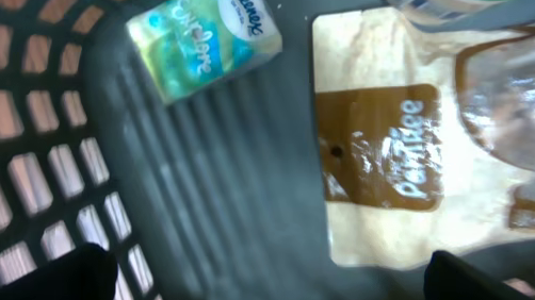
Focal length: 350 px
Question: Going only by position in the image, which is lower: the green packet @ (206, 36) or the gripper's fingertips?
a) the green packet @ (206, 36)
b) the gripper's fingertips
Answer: b

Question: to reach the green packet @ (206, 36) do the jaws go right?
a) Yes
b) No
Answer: b

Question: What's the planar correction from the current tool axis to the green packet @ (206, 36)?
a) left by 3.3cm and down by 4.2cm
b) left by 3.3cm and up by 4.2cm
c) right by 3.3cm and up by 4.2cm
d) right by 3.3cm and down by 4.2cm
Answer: b

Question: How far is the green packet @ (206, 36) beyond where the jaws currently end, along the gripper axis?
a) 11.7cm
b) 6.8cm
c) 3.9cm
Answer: a

